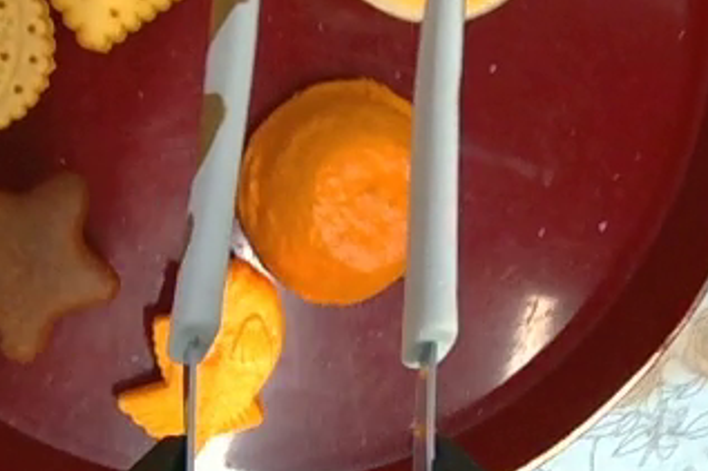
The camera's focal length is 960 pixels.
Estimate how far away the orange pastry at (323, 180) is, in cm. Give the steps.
Physical span ≈ 6.0 cm
Opposite edges: (319, 302), (328, 83)
Apparent span = √((328 − 319)² + (302 − 83)²) = 219 px
Depth = focal length × physical span / apparent span = 960 × 6.0 / 219 = 26.3 cm
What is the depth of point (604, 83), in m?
0.30
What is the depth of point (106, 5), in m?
0.24
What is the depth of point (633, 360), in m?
0.30
